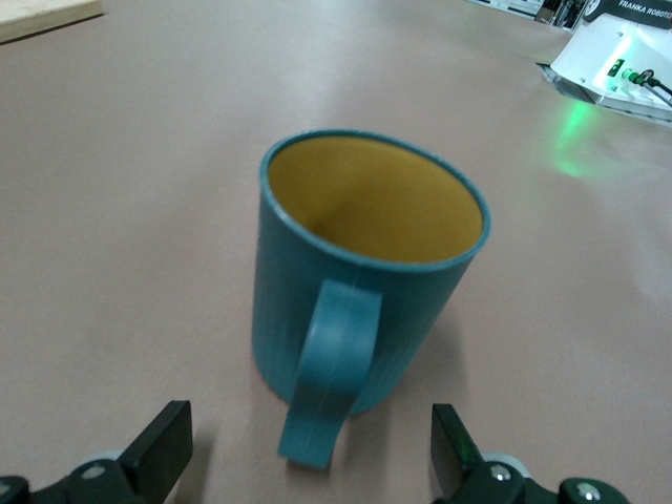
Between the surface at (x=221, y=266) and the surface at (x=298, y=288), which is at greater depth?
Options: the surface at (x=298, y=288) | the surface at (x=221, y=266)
the surface at (x=221, y=266)
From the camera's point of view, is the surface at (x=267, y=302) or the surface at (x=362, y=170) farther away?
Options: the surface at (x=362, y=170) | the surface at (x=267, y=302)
the surface at (x=362, y=170)
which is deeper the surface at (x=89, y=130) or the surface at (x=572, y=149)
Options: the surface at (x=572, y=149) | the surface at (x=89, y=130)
the surface at (x=572, y=149)
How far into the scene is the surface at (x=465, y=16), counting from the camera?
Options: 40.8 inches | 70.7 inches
40.8 inches
